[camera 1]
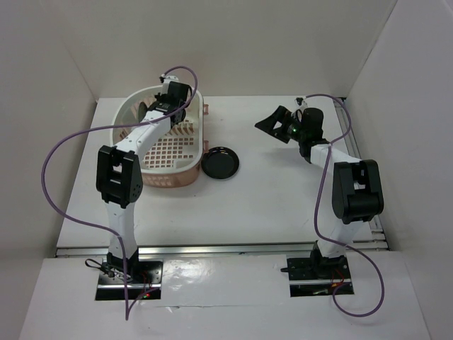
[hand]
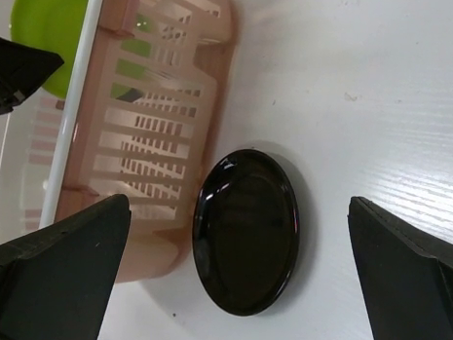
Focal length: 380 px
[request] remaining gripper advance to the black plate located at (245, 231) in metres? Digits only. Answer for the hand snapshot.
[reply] 0.095
